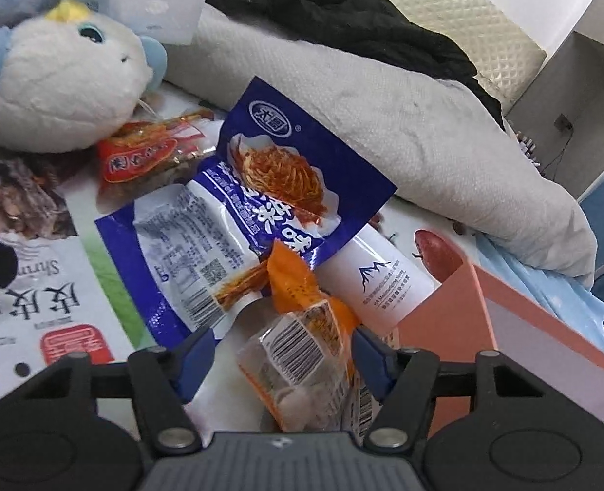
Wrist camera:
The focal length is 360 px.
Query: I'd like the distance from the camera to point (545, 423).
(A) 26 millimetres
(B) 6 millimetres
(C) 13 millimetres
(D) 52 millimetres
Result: D
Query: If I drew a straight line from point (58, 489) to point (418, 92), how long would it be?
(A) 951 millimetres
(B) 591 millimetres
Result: B
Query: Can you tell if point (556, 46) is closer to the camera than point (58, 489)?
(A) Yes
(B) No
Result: B
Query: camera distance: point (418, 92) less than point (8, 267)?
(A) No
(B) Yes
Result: A
